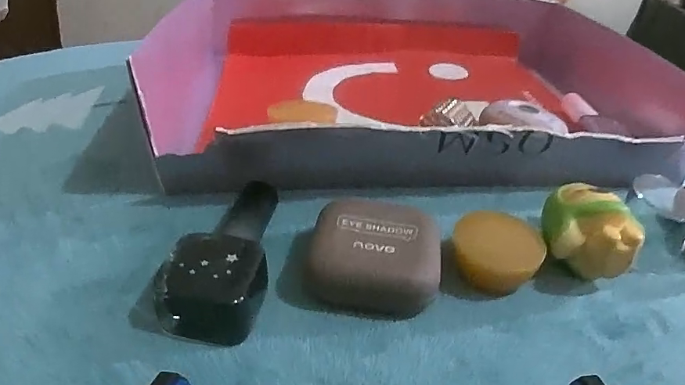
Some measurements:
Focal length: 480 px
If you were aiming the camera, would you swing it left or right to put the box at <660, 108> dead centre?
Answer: right
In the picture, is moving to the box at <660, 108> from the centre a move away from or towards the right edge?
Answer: towards
